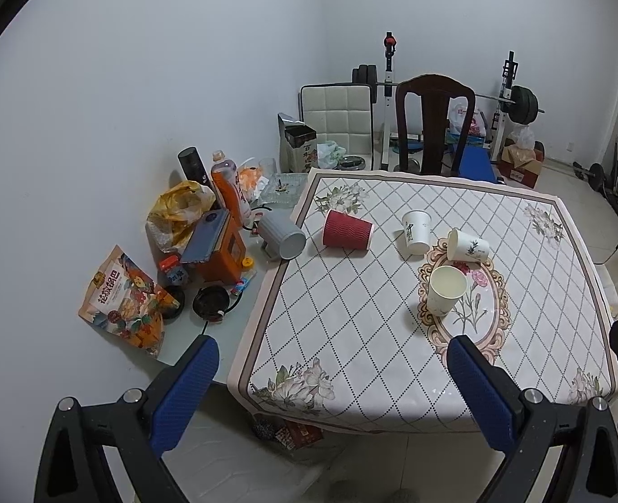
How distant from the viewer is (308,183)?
87.0cm

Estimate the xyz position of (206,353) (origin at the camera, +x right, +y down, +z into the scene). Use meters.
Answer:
(-0.042, 0.041, 0.102)

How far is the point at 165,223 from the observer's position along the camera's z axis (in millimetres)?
594

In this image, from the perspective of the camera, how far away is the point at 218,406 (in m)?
0.638

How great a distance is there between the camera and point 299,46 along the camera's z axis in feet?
4.156

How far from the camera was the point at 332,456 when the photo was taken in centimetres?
58.5

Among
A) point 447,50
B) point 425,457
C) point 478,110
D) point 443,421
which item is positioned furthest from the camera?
point 478,110

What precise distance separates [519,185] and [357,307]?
224.0 cm

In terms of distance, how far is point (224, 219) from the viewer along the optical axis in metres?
0.611

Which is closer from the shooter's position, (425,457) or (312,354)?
(312,354)

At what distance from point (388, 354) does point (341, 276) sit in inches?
8.30

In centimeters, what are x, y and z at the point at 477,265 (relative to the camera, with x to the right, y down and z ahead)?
(40.1, 3.3, 56.9)

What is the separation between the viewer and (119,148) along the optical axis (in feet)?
1.508

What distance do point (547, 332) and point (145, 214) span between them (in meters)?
0.963

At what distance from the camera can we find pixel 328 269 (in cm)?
63.2

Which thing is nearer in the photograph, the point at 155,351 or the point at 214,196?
the point at 155,351

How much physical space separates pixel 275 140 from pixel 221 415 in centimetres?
115.4

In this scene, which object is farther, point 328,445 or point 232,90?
point 232,90

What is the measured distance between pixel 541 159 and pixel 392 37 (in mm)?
1624

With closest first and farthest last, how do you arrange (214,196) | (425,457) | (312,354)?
(312,354), (214,196), (425,457)

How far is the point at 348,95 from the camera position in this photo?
1354mm

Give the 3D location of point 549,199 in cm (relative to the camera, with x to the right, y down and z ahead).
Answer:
(83.6, -18.9, 67.9)

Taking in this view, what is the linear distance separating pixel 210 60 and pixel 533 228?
109.9cm
